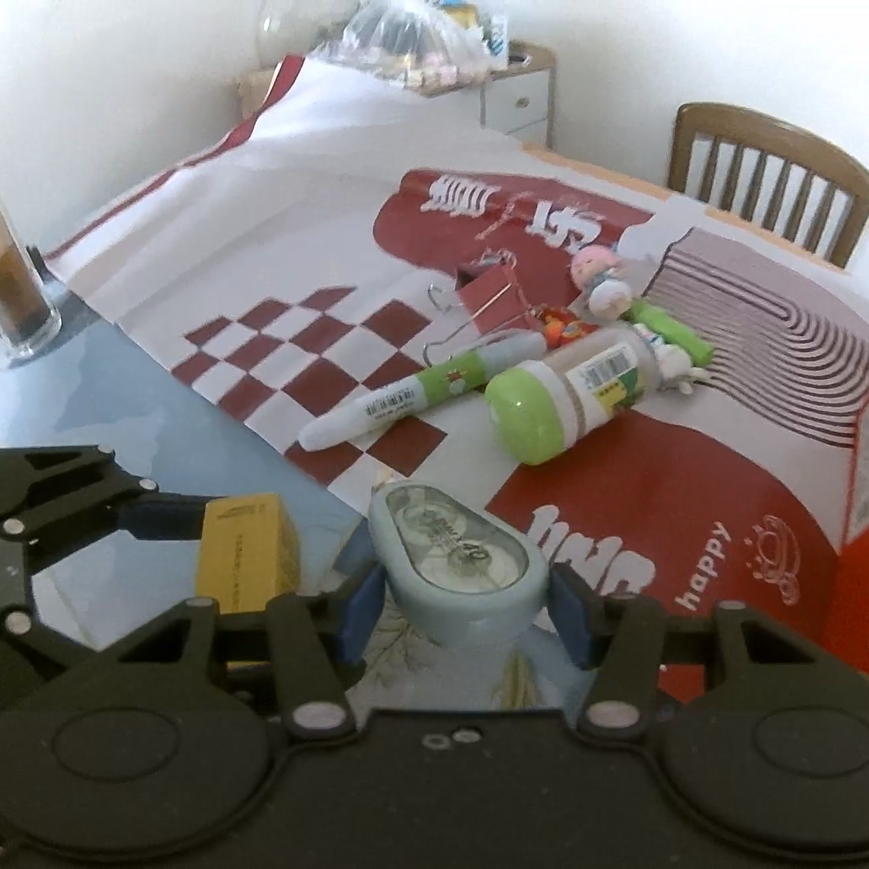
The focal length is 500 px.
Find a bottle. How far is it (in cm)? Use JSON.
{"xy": [543, 406], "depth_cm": 21.5}
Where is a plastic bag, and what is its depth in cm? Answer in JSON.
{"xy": [410, 43], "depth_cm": 63.4}
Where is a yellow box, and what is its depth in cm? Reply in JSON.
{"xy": [250, 547], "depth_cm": 15.6}
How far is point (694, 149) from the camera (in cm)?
82.6
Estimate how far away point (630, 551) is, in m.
0.210
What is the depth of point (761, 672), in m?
0.059
